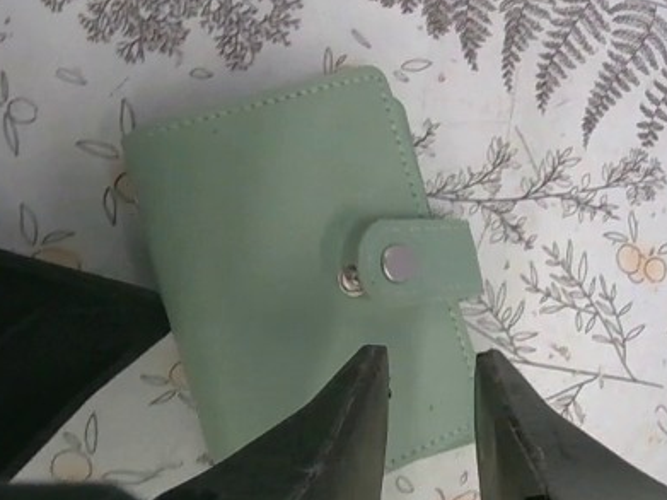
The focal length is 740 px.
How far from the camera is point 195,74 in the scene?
21.1 centimetres

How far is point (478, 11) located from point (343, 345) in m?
0.11

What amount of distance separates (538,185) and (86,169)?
13.0 centimetres

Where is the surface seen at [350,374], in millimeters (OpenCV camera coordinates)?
(3, 21, 124)

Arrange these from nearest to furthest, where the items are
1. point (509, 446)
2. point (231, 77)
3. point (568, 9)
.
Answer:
point (509, 446)
point (231, 77)
point (568, 9)

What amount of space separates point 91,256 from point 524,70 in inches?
5.43

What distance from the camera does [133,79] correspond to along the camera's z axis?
0.682ft

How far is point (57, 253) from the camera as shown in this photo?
20.1cm

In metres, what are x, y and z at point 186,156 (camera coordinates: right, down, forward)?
(-0.035, -0.023, 0.187)

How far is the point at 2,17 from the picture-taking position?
0.667 ft

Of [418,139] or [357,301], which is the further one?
[418,139]

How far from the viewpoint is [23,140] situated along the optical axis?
0.20 m

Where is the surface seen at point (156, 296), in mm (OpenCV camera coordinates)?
(-44, 12, 194)

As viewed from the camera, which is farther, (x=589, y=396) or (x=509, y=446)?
(x=589, y=396)

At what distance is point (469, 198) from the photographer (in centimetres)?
22.2

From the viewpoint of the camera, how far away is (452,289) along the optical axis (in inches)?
7.35

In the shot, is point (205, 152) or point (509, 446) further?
point (205, 152)

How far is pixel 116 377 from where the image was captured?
20.1cm

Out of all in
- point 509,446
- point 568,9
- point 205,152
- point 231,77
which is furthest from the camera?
point 568,9

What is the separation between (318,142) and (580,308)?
0.327 feet

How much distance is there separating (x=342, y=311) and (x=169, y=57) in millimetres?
84

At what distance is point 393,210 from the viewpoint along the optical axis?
7.55 inches

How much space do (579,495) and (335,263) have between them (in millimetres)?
123
